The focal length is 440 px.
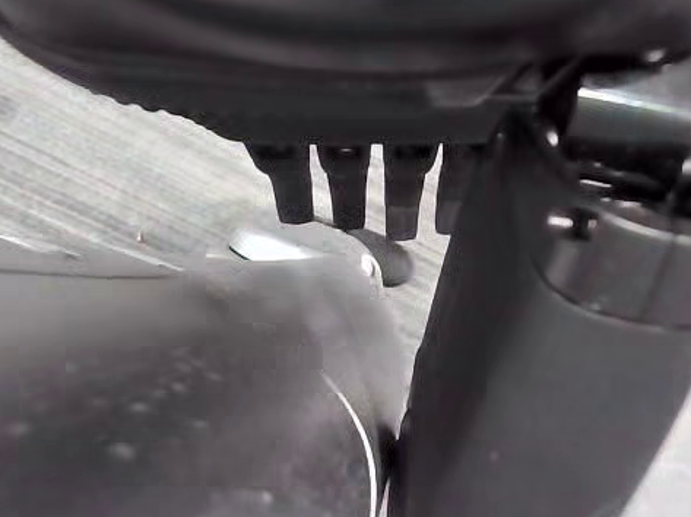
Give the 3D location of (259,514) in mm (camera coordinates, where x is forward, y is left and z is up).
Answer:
(82, 15, -45)

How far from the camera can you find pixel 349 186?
5.63 inches

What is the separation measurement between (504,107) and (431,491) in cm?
7.6

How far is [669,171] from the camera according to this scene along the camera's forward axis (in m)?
0.051

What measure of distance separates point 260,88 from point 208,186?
57.9 cm

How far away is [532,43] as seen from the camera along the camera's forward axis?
0.155ft

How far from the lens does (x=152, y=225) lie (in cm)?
61.1

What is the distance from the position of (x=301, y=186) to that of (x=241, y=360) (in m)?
0.064

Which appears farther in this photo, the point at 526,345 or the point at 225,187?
the point at 225,187

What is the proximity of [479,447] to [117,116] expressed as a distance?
0.661m

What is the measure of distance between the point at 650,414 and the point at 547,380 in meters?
0.016

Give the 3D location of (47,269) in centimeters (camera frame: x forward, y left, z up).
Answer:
(10.6, 6.6, -0.2)

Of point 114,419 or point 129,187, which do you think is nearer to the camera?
point 114,419

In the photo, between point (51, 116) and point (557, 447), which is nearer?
point (557, 447)

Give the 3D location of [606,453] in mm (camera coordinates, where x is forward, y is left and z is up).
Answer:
(66, -41, -31)

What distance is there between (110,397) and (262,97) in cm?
5.5

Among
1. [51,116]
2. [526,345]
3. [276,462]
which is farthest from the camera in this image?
[51,116]

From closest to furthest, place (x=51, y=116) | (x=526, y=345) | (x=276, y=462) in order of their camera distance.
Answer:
(x=526, y=345) → (x=276, y=462) → (x=51, y=116)

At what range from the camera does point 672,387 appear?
0.058m

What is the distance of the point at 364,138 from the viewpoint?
0.075m

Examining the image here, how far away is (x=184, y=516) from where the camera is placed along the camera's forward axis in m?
0.072

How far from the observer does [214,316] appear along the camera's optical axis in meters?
0.116

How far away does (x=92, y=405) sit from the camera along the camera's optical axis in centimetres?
7.5
